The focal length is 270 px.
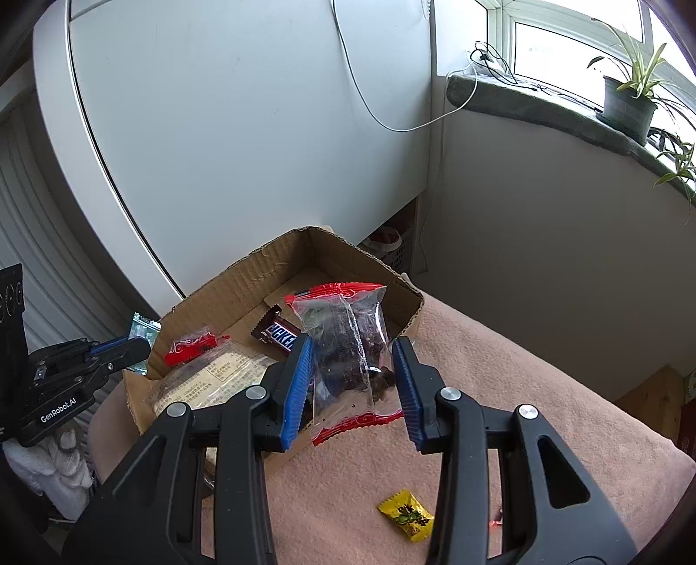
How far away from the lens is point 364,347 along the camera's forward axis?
0.361ft

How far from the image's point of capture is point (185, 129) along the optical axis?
0.204 metres

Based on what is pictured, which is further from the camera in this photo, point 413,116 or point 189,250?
point 413,116

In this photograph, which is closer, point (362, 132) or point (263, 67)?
point (263, 67)

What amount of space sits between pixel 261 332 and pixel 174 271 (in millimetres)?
135

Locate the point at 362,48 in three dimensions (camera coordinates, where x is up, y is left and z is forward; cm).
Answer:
(35.2, -2.0, 30.6)

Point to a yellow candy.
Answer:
(407, 515)

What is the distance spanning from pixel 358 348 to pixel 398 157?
0.509 m

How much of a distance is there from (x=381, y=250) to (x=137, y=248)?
589mm

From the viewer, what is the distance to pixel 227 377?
178mm

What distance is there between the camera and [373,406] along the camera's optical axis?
0.335ft

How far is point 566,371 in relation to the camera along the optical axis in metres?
0.618

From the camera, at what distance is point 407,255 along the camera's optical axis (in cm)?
85.9

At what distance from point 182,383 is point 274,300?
151 millimetres

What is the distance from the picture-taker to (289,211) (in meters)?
0.375

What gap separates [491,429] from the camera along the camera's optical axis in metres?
0.062

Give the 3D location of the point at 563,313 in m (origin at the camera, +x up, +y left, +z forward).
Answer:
(-0.106, -0.584, 0.554)
